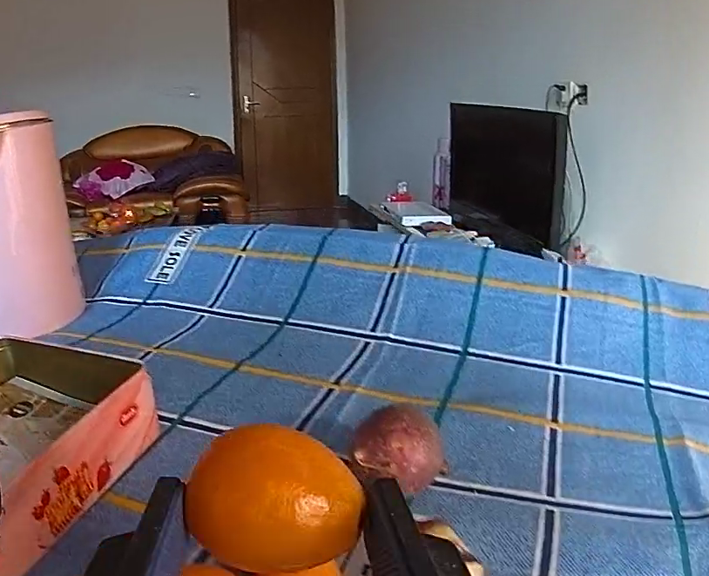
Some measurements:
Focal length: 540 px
Prompt: Estimate the camera's range to the spot at pixel x=53, y=520. I need it in centimetres. Reply in plain English.
Response: The camera sees the spot at pixel x=53, y=520 at a depth of 21 centimeters.

Prompt: Find the depth of the spot at pixel x=532, y=69. I need it in centimetres. Reply in plain English.
Response: Along the camera's viewing axis, the spot at pixel x=532, y=69 is 186 centimeters out.

Prompt: Where along the depth axis is the spot at pixel x=212, y=362, counting from the camera, in centimetres? Reply in plain English.
Response: The depth of the spot at pixel x=212, y=362 is 40 centimeters.

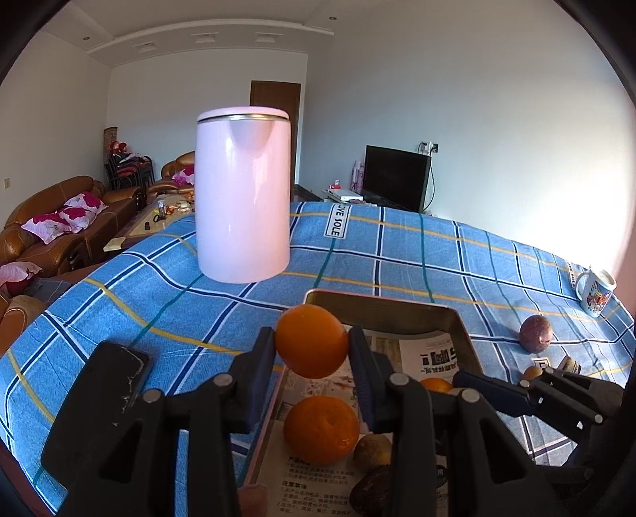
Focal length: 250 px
Prompt: Estimate the camera's range to the spot at pixel x=408, y=334. I need it in centimetres. Reply in plain English.
Response: The camera sees the spot at pixel x=408, y=334 at a depth of 23 centimeters.

Prompt: Find the depth of the spot at pixel x=447, y=259. I need it in centimetres. Reply in plain English.
Response: Along the camera's viewing axis, the spot at pixel x=447, y=259 is 37 centimeters out.

Prompt: Where along the depth axis is the spot at pixel x=214, y=429, counting from the camera, in centimetres? Reply in plain English.
Response: The depth of the spot at pixel x=214, y=429 is 5 centimeters.

